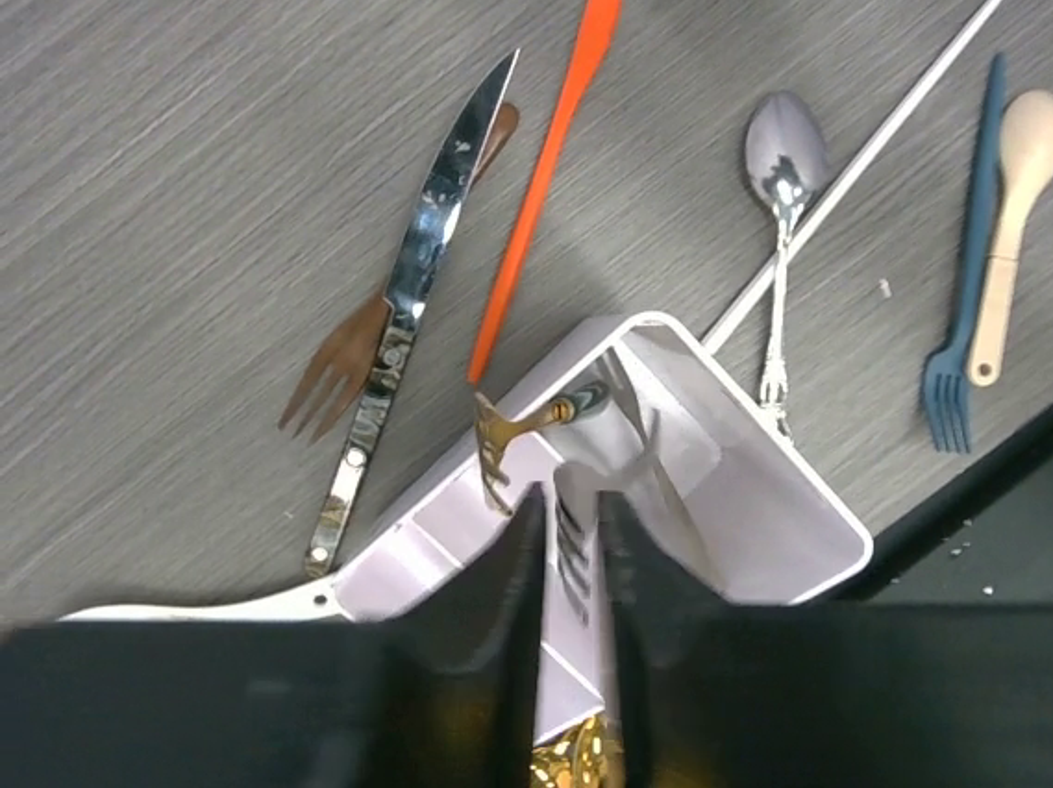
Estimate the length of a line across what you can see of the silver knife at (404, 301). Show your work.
Actual size ≈ 22.0 cm
Opposite edges: (306, 572), (485, 78)
Size in pixels = √((485 - 306)² + (572 - 78)²) = 525 px
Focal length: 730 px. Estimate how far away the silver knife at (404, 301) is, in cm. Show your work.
Depth = focal length · actual size / size in pixels = 730 · 22.0 / 525 = 30.6 cm
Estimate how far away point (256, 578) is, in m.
0.32
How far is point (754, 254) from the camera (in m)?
0.32
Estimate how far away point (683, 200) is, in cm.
31.3
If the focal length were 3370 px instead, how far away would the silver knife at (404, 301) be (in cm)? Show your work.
Depth = focal length · actual size / size in pixels = 3370 · 22.0 / 525 = 141.2 cm
